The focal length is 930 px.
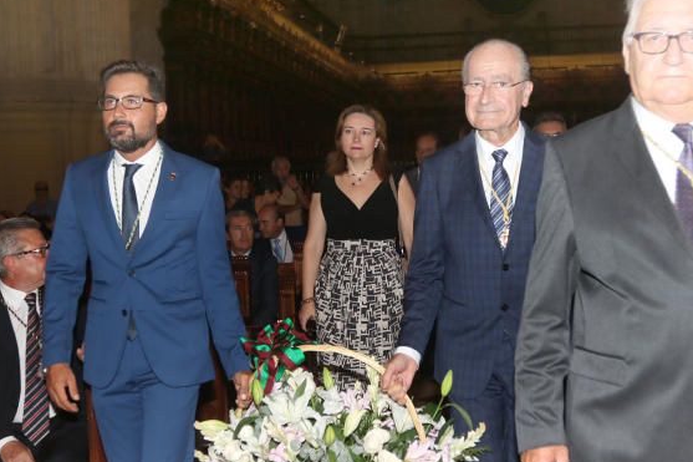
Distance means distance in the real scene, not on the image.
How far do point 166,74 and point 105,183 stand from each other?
11556mm

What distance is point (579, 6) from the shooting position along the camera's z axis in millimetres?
30567

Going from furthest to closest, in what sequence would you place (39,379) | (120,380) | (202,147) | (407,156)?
(407,156) → (202,147) → (39,379) → (120,380)

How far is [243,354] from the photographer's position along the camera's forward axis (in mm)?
3174

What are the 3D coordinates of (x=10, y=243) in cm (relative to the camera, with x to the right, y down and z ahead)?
(-136, 5, 381)

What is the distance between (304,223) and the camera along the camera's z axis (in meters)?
9.81

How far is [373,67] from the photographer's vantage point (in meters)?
28.9

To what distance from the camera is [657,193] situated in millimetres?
1993

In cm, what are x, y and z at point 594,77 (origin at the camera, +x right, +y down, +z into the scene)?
(705, -436, 2635)

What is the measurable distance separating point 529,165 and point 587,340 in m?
1.17

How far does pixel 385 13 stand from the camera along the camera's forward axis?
31.4 meters

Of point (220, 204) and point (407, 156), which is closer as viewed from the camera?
point (220, 204)

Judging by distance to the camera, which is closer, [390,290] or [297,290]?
[390,290]

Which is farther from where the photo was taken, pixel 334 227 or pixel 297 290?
pixel 297 290

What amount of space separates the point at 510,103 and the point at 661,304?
1.27 metres

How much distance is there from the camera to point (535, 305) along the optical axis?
208 centimetres

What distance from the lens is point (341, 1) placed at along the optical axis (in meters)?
30.1

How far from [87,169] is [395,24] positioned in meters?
29.1

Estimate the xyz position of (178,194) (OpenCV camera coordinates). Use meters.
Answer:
(-0.56, -0.12, 3.15)

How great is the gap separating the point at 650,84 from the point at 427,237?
1.29 meters

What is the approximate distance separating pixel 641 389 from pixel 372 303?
2302 mm

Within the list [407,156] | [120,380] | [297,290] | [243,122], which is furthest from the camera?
[407,156]

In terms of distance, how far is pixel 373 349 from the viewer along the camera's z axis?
4.20 metres
